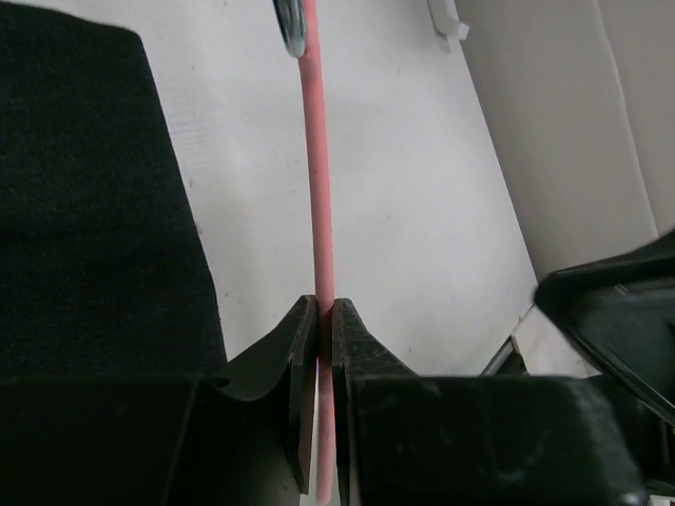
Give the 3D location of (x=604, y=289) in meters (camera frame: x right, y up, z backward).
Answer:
(0.094, -0.011, -0.145)

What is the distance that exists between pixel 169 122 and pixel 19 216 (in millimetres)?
102

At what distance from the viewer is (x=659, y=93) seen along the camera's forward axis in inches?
18.65

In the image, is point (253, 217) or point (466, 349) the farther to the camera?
point (466, 349)

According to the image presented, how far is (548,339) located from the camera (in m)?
0.538

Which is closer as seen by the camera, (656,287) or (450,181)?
(656,287)

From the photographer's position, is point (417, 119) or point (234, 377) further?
point (417, 119)

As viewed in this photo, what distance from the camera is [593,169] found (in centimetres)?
53.7

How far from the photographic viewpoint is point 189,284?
192mm

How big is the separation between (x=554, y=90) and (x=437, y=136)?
0.721 feet

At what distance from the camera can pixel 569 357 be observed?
0.574m

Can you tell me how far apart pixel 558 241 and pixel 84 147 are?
0.596 m

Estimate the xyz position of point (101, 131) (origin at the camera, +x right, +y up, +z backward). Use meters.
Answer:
(-0.098, 0.052, -0.167)

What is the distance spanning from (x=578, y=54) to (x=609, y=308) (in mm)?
504

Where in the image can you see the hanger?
(320, 190)

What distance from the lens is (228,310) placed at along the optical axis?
8.86 inches

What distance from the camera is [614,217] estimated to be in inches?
21.21

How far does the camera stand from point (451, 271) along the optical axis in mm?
408
